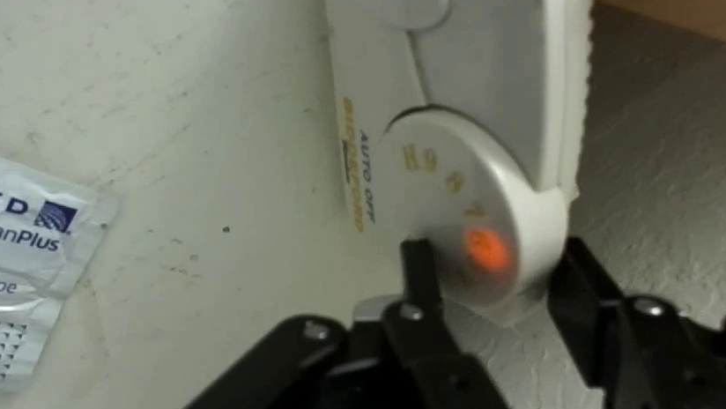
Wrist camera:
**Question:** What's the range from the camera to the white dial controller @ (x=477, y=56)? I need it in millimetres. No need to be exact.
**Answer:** about 137 millimetres

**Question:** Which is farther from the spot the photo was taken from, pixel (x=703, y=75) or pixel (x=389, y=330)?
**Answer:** pixel (x=703, y=75)

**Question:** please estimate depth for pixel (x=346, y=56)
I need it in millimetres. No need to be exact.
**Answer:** about 170 millimetres

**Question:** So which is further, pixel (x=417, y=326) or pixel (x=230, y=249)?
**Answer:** pixel (x=230, y=249)

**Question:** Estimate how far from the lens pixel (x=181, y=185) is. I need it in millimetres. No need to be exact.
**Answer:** about 199 millimetres

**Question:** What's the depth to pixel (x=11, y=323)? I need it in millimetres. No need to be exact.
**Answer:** about 202 millimetres

